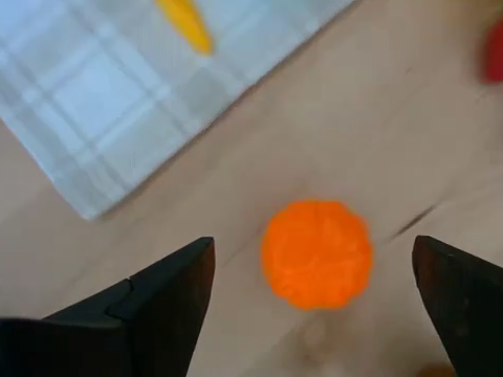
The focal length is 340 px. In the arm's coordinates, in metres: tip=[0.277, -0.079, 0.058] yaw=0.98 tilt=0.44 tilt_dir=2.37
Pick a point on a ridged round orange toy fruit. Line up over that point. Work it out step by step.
Ridged round orange toy fruit: pixel (318, 252)
Spot straight below the gripper: (293, 244)
Error right in the picture ≈ 0.009 m
Error up in the picture ≈ -0.003 m
Picture right, in the arm's axes = (cos(yaw), sin(yaw)) = (cos(0.98), sin(0.98)) = (0.557, 0.830)
Picture up, in the arm's axes = (-sin(yaw), cos(yaw)) = (-0.830, 0.557)
Move = error right × picture right + error up × picture up = 0.009 × (0.557, 0.830) + (-0.003) × (-0.830, 0.557) = (0.008, 0.006) m
Target = tip + move = (0.277, -0.079) + (0.008, 0.006) = (0.285, -0.073) m
Length of the move = √(0.008² + 0.006²) = 0.010 m
Already lined up (within 0.02 m)? 0.010 < 0.02, so yes
